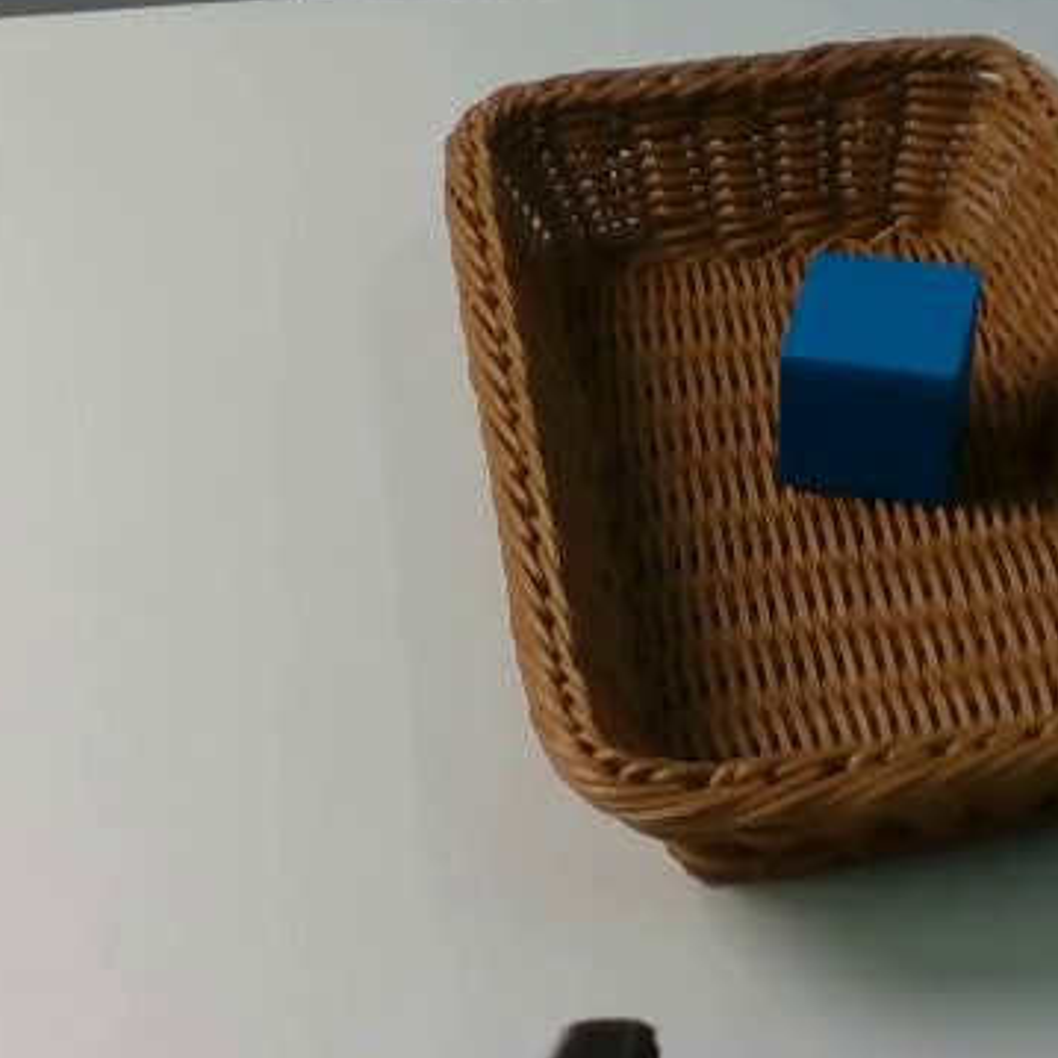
To keep the blue cube located at (882,369) in the shot while discarding one half, right or left, which half goes? Answer: Left.
If only the left half of the picture were blacked out, would the blue cube located at (882,369) be mostly blacked out too? Answer: No.
